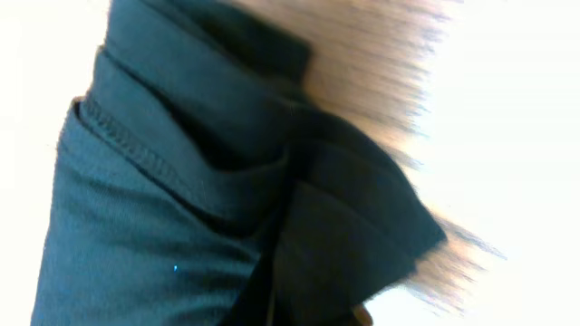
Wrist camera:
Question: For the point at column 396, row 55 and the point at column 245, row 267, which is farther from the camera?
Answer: Farther: the point at column 245, row 267

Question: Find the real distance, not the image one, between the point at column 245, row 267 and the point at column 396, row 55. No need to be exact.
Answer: Roughly 10 centimetres in a straight line.

